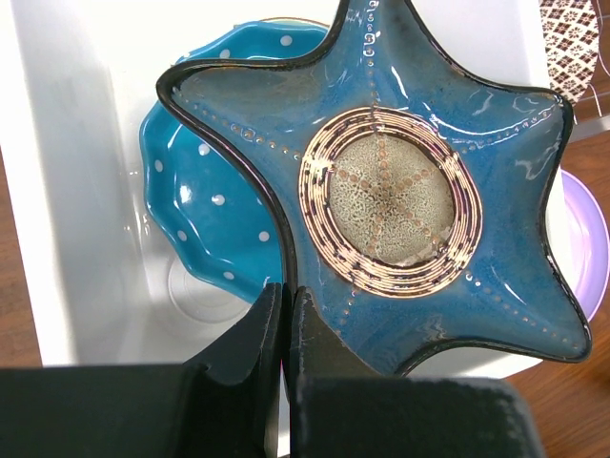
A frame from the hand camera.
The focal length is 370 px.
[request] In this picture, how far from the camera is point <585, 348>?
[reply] 170 mm
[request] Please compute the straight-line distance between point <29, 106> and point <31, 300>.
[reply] 77 mm
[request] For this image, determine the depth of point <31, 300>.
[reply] 144 mm
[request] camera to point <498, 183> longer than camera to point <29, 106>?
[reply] yes
